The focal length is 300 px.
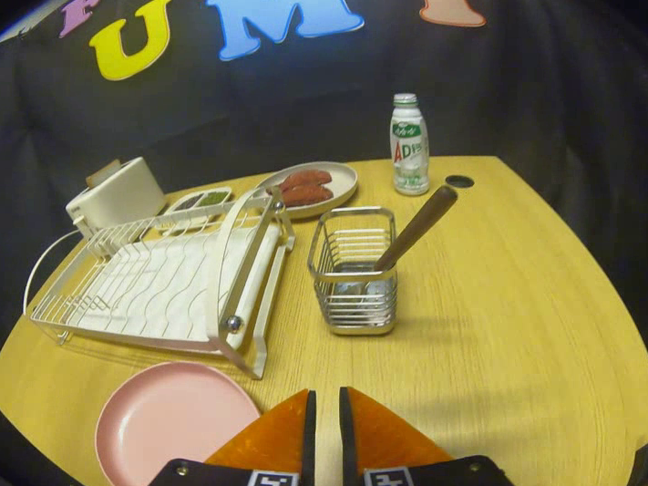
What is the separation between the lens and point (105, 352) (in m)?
0.315

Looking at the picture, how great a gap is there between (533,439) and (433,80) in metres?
0.721

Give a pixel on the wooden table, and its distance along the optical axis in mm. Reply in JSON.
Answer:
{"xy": [509, 347], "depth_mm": 218}

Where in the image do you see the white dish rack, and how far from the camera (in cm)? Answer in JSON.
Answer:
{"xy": [162, 286], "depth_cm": 39.4}

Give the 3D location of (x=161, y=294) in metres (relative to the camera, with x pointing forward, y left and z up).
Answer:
(0.380, 0.235, -0.078)

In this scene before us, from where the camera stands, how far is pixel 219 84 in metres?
0.604

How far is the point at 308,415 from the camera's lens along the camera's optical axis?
0.104 meters

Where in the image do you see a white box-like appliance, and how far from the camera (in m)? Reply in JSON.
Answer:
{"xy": [118, 195], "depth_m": 0.532}

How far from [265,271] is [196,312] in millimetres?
107

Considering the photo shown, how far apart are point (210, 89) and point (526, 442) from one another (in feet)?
2.928

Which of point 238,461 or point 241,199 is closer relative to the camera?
point 238,461

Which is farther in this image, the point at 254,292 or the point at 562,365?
the point at 254,292

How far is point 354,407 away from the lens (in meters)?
0.110

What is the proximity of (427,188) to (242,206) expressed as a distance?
33.7 centimetres

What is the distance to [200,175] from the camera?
77.6cm

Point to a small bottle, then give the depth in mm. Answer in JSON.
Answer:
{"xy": [409, 145], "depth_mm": 429}

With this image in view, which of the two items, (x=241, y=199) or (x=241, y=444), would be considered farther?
(x=241, y=199)

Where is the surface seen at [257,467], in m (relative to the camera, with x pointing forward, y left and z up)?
(0.065, 0.021, -0.078)

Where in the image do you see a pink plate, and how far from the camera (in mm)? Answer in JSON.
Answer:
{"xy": [162, 425], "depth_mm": 204}

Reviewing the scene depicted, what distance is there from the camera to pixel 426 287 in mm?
310

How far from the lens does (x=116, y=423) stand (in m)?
0.197

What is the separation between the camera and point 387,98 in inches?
23.21

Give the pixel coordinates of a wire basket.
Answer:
[354, 278]
